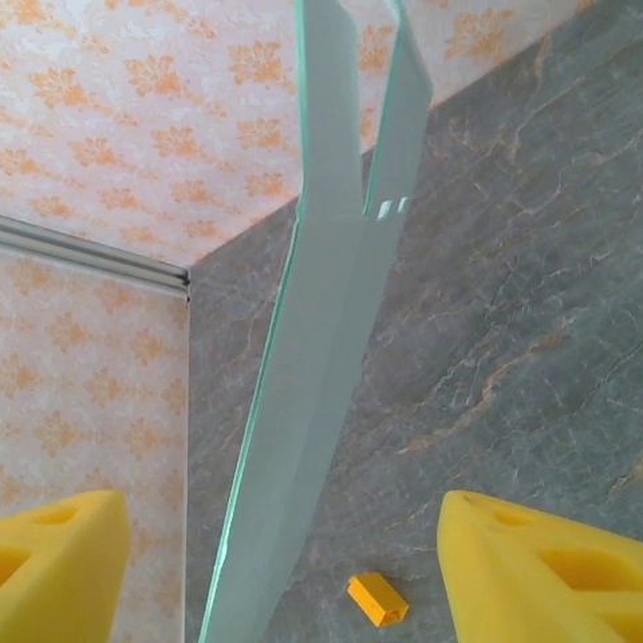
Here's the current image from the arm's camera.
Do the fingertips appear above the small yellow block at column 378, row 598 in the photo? yes
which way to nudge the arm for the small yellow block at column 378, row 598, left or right right
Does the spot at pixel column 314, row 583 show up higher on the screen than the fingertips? no
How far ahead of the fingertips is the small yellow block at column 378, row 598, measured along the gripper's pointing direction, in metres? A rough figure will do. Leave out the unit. 0.21
